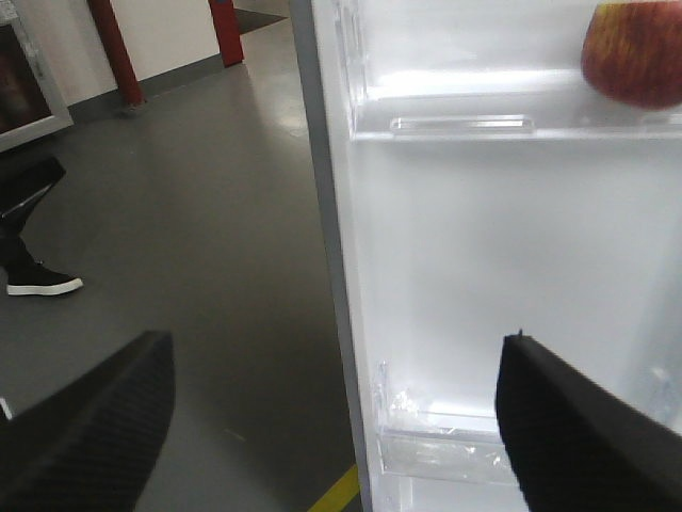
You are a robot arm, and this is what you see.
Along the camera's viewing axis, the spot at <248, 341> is 64.0 in out.
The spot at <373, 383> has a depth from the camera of 21.1 in.
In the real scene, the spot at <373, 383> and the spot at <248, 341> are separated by 45.1 in, point to point.
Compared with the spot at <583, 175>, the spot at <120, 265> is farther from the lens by 61.3 in.
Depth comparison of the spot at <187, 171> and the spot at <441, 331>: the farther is the spot at <187, 171>.
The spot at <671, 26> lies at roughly 10.5 in from the camera.
